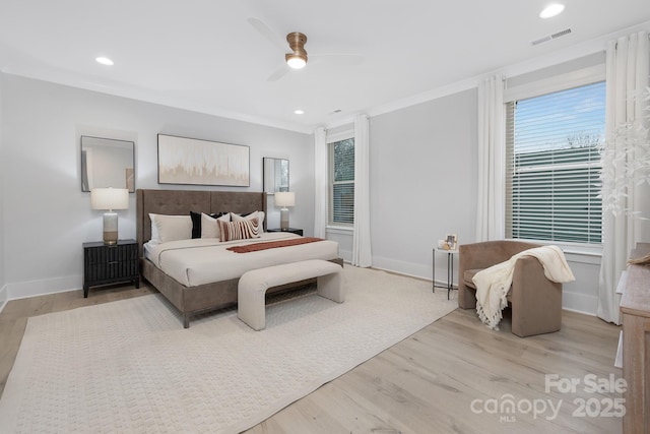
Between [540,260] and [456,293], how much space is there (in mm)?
1390

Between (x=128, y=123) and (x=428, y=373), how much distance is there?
486cm

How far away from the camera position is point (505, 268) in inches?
110

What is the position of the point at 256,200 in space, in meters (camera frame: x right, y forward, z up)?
(-1.29, 5.48, 0.31)

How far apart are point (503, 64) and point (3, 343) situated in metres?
5.73

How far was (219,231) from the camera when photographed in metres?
4.25

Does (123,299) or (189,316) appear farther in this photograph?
(123,299)

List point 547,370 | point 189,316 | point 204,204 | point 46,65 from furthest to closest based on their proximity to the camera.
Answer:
point 204,204 → point 46,65 → point 189,316 → point 547,370

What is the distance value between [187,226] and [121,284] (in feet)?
3.93

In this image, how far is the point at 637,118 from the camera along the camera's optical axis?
262 cm

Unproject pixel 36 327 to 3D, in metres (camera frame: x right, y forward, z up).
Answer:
(-2.71, 2.72, -1.04)

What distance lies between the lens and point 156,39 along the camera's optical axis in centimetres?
288

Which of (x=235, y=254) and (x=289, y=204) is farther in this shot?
(x=289, y=204)

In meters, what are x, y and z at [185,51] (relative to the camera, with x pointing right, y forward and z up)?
(-1.51, 3.13, 1.79)

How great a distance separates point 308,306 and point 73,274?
323 cm

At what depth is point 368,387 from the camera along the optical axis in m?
1.89

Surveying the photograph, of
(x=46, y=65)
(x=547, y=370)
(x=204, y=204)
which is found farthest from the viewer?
(x=204, y=204)

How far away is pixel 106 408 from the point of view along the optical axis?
169 centimetres

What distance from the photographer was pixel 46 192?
3682 millimetres

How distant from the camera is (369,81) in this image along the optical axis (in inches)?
156

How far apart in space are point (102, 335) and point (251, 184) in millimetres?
3454

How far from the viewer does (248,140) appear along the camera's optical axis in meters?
5.47
